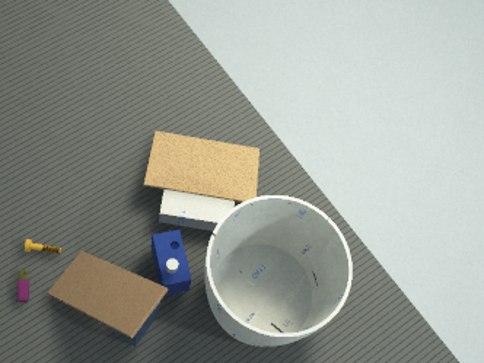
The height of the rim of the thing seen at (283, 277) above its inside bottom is 5.7 inches.
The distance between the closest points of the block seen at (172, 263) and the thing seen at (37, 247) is 5.3 inches.
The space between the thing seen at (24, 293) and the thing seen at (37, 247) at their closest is 1.1 inches.
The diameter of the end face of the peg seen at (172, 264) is 0.7 inches.
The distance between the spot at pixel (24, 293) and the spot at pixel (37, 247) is 2.9 inches.
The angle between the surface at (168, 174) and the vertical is 71°.
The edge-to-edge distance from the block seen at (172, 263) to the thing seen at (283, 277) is 0.8 inches.
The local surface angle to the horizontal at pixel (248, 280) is 0°.
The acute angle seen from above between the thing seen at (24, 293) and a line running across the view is 84°.
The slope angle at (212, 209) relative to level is 0°.
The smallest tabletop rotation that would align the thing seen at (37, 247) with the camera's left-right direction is 7°.
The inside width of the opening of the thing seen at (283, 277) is 7.4 inches.
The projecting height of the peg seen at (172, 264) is 0.7 inches.
